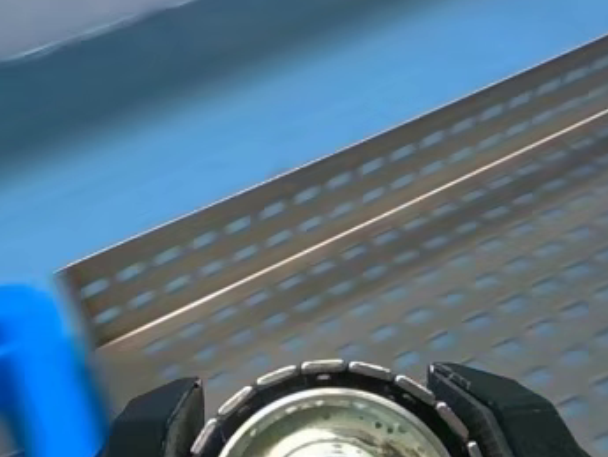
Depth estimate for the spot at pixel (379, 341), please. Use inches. about 9.6 in
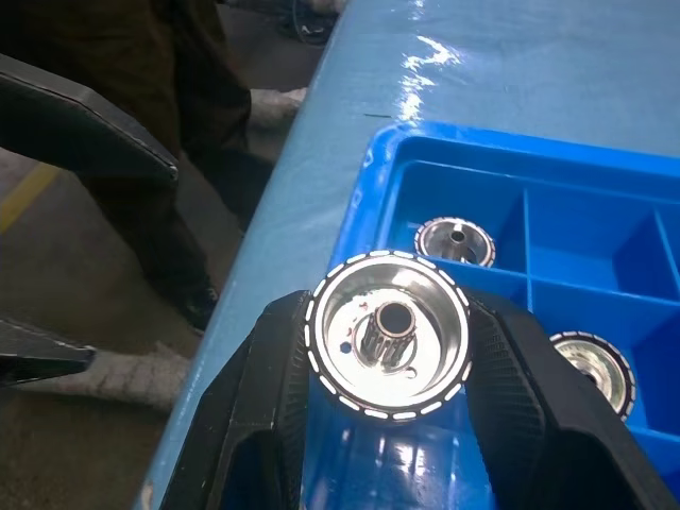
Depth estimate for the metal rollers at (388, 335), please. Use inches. about 3.3 in
